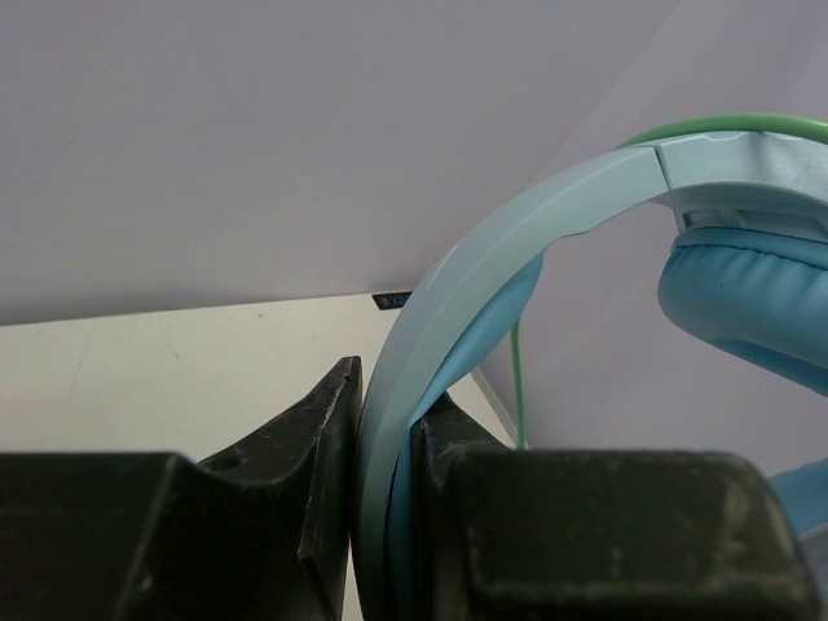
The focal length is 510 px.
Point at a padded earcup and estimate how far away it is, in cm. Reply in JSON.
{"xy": [745, 291], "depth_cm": 11.7}
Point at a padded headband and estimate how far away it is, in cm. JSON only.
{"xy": [734, 180], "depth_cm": 10.2}
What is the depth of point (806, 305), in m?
0.110
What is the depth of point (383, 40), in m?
0.481
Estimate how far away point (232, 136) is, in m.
0.487
